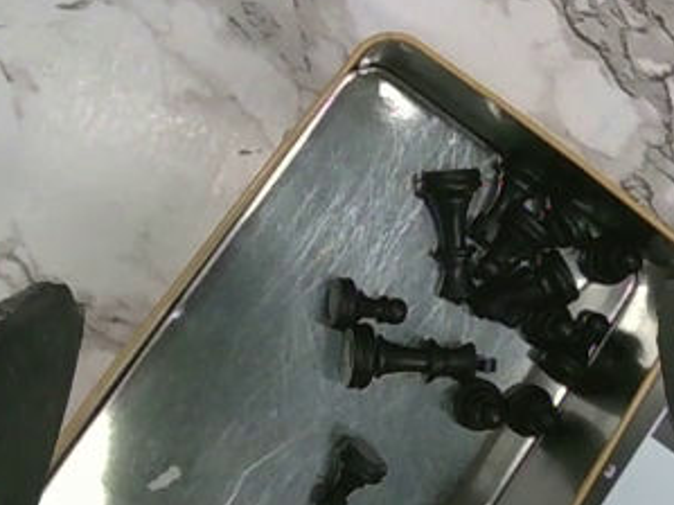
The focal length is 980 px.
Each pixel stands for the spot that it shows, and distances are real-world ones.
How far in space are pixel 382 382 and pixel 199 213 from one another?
0.075m

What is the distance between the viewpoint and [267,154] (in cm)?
29.6

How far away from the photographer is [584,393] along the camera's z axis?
29.2 centimetres

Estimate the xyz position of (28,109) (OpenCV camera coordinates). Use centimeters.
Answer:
(-8.9, -4.2, 29.0)

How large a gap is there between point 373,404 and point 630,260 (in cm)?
8.8

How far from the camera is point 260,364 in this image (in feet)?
0.966

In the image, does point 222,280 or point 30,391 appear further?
point 222,280

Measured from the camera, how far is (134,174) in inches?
11.52

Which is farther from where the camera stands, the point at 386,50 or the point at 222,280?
the point at 222,280

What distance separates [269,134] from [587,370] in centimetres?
12.0

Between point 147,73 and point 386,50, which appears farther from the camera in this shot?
point 147,73

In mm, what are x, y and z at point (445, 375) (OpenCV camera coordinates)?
(33, 37, 296)

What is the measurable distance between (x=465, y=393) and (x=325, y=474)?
0.048 metres

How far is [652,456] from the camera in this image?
0.955 ft

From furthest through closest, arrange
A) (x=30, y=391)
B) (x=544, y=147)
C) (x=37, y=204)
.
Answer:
(x=37, y=204), (x=544, y=147), (x=30, y=391)

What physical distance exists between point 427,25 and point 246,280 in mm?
96

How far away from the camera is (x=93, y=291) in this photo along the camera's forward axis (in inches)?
11.51

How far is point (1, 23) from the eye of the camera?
28.9 centimetres

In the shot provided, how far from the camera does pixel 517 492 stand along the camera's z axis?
0.971ft

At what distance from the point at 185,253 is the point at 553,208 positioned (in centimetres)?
11.0

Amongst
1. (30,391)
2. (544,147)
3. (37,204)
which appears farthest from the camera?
(37,204)

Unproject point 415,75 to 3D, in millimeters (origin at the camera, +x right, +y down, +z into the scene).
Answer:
(23, -51, 277)

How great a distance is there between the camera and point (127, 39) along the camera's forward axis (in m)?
0.292
